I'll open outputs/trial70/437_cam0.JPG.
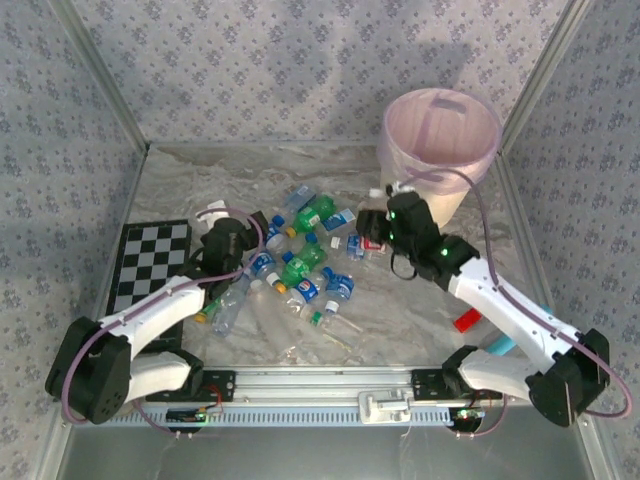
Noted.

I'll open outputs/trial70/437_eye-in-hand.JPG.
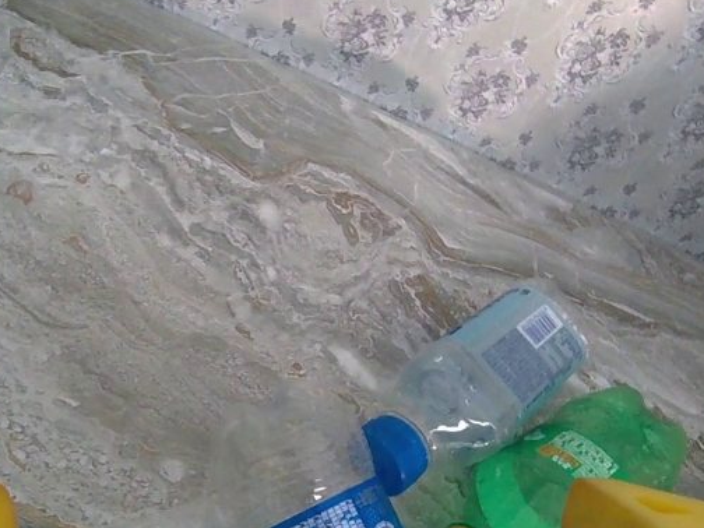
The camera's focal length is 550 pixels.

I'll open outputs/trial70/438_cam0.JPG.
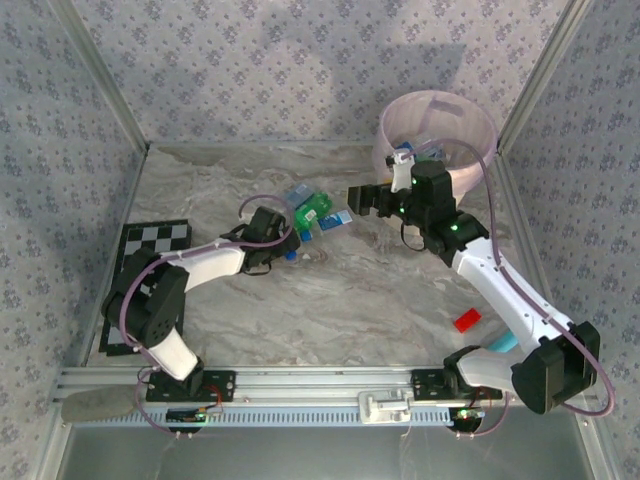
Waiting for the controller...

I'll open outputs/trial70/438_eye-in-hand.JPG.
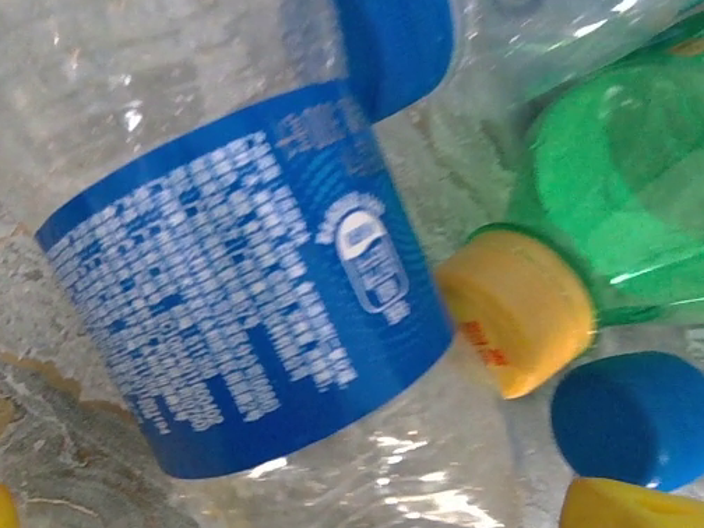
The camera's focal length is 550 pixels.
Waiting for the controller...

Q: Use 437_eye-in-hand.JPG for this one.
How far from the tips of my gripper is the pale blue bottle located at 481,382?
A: 17.9 cm
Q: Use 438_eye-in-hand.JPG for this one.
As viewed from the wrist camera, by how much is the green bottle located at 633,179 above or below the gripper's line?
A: 4.9 cm up
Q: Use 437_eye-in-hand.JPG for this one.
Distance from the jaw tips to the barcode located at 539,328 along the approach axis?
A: 18.2 cm
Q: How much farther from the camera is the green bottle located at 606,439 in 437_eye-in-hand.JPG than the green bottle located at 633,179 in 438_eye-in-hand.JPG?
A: 14.8 cm
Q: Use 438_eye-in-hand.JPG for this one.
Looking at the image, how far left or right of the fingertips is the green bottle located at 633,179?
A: 6.7 cm to the right
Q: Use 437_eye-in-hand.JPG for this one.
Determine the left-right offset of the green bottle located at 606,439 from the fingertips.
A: 15.0 cm to the right
